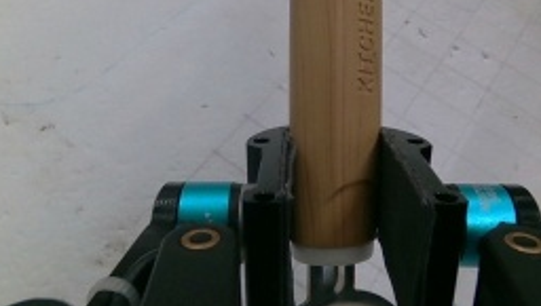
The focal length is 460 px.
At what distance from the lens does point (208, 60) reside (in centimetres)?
19.2

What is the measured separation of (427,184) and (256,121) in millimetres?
112

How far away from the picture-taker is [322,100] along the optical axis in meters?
0.08

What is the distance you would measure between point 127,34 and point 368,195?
0.477 feet

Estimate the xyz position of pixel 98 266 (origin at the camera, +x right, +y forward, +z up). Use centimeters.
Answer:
(-5.4, 14.7, -3.6)

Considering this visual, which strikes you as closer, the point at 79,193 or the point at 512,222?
the point at 512,222

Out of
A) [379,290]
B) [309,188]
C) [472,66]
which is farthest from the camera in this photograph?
[472,66]

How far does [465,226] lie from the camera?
71 mm

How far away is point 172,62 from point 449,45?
0.12 metres

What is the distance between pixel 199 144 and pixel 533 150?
134mm

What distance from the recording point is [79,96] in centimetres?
17.7

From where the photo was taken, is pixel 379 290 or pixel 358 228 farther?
pixel 379 290

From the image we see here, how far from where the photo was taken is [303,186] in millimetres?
88

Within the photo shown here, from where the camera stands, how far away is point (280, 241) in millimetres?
72

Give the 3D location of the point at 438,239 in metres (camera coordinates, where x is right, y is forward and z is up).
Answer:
(0.026, 0.070, -0.013)

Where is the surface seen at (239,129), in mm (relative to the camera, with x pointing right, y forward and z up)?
(-11, 176, 9)

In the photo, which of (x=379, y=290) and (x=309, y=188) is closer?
(x=309, y=188)

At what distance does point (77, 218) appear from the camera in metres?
0.15

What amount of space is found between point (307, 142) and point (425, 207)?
2.6cm

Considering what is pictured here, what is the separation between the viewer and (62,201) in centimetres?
15.7

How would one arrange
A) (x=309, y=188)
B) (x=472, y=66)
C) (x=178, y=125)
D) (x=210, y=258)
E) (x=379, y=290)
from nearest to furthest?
(x=210, y=258) < (x=309, y=188) < (x=379, y=290) < (x=178, y=125) < (x=472, y=66)

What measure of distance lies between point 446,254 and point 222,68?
0.14 metres

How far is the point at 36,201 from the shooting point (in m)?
0.16
